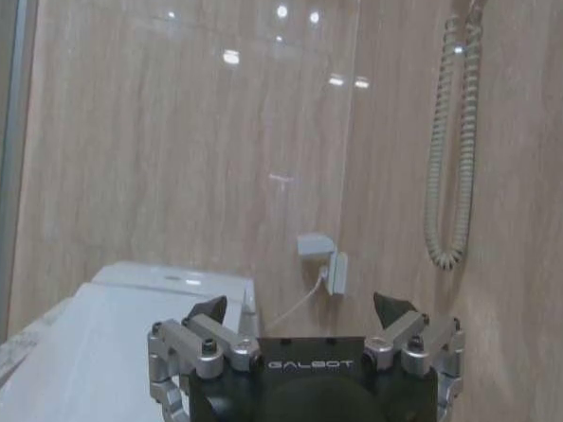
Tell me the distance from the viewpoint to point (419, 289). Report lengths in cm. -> 48.3 cm.
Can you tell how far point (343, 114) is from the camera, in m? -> 1.048 m.
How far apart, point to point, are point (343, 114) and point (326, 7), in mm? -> 294 mm.
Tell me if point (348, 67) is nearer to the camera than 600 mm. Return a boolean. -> False
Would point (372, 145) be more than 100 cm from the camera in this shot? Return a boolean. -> False
